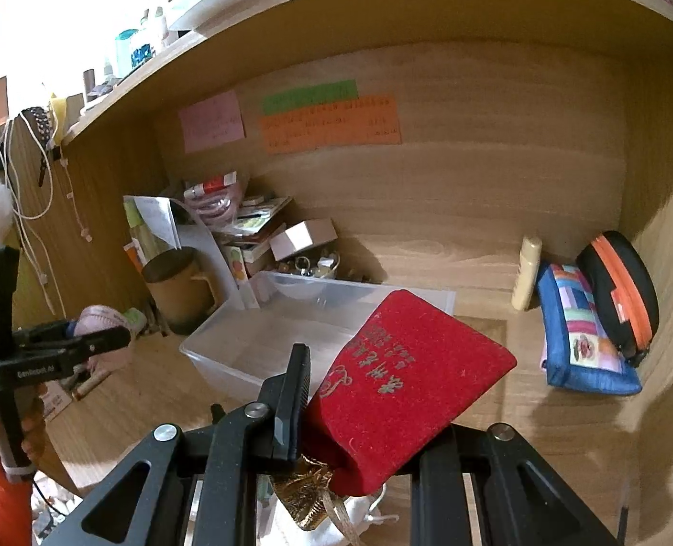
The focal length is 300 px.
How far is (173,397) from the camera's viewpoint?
0.314 metres

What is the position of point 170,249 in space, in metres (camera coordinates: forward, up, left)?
(0.443, 0.042, 0.280)

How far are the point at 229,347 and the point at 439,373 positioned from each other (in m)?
0.324

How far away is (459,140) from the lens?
317 millimetres

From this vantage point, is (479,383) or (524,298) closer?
(479,383)

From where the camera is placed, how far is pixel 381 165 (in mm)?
375

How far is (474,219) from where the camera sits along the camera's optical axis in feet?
1.189

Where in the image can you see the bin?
(287, 337)

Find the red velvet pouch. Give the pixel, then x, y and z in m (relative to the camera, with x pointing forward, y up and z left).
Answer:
(412, 384), at (0.079, -0.032, -0.022)

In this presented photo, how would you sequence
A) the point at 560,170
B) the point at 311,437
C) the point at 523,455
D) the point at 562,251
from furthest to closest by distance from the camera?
the point at 562,251
the point at 560,170
the point at 311,437
the point at 523,455

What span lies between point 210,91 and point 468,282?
0.507 meters

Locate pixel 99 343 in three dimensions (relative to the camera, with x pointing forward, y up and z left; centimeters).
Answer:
(17.4, -5.5, 18.7)

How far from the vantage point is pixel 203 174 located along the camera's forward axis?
491 mm

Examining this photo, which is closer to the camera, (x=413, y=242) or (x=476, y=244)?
(x=476, y=244)

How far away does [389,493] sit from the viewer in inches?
7.69

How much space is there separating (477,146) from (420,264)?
19.1 cm

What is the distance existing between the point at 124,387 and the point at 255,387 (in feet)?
0.870

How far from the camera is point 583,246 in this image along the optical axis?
303 mm

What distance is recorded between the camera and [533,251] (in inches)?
11.80
